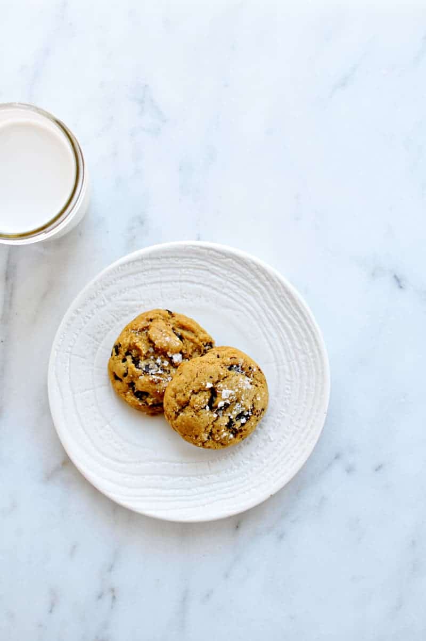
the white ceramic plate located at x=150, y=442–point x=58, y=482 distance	7.3 cm
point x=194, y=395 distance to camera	65.0 cm
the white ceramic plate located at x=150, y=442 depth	68.2 cm
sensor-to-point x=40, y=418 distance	70.3 cm
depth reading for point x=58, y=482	70.1 cm
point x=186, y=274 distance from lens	68.2 cm
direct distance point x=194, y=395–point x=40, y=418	12.0 cm
